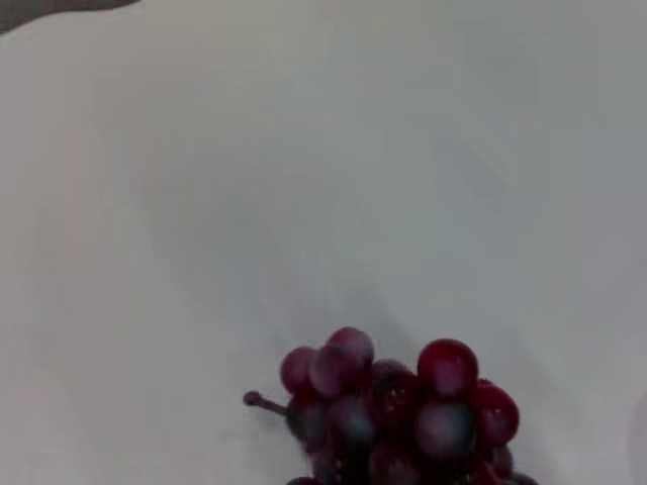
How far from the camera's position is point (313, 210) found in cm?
29.3

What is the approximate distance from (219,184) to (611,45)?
0.209 meters

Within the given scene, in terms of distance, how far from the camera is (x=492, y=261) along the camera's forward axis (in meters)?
0.270

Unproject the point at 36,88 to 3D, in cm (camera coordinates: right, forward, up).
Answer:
(-15.7, 34.9, 8.8)

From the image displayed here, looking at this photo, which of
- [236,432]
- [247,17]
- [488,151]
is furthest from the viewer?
[247,17]

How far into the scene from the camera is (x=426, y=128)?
1.003ft

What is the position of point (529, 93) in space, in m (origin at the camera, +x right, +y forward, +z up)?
(0.105, 0.308, 0.075)

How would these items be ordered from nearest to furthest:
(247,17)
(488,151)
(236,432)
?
(236,432)
(488,151)
(247,17)

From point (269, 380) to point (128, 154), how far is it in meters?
0.144

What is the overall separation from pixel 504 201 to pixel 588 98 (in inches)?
2.82

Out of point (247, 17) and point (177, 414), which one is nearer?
point (177, 414)

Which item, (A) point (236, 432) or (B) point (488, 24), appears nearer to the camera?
(A) point (236, 432)

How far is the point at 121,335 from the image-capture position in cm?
27.7

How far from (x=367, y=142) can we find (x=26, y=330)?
183 millimetres

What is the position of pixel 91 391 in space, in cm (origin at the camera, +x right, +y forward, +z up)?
(-9.7, 26.7, -6.3)

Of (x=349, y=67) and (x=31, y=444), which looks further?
(x=349, y=67)

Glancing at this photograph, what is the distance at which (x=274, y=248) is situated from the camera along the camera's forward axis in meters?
0.286

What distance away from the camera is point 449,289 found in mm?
267

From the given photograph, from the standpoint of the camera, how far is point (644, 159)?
284 millimetres

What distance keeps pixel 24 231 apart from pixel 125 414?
0.112 metres

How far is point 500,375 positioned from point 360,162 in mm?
119

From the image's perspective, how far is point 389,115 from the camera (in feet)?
1.024

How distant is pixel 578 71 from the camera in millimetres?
310
